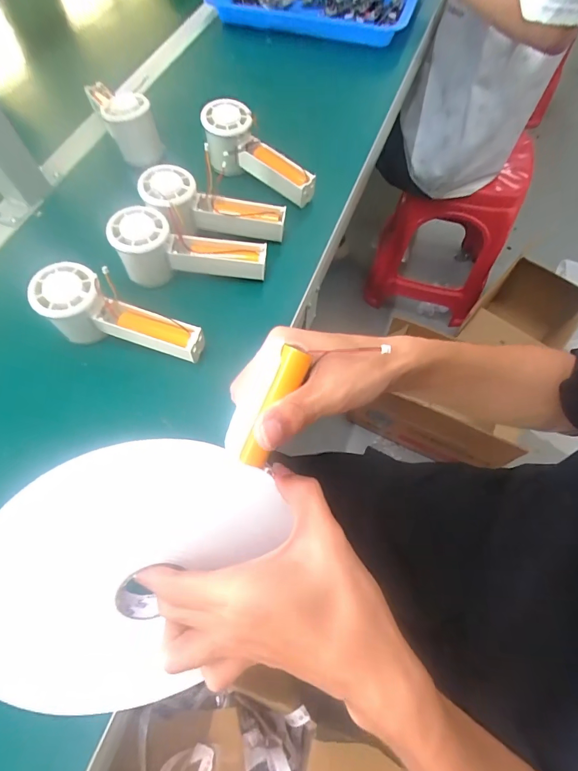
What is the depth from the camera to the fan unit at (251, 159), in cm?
45.1
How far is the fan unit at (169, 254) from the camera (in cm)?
39.2
